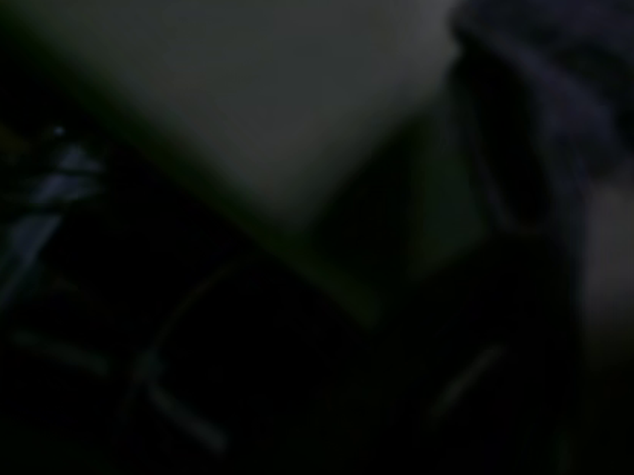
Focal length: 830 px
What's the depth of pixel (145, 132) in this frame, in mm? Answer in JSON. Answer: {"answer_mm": 148}
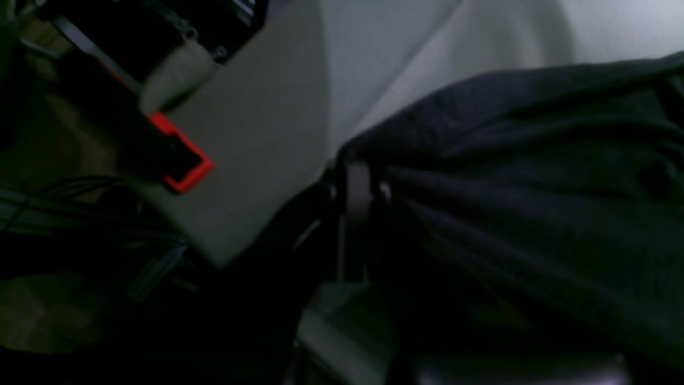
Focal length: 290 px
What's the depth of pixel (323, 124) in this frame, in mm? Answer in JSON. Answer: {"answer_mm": 208}
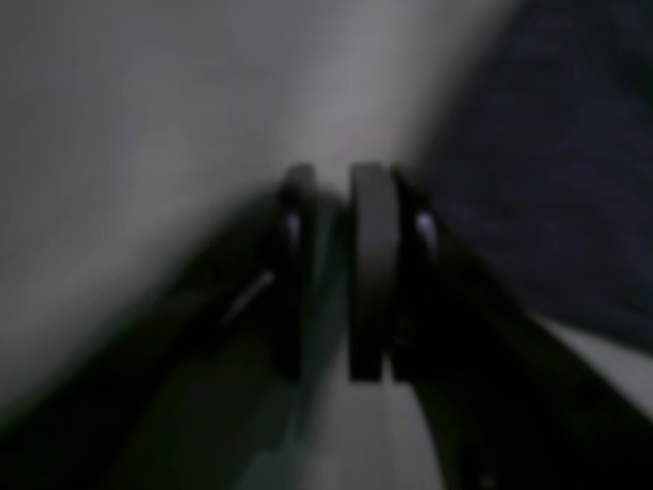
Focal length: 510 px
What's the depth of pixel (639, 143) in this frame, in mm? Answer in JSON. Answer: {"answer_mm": 147}
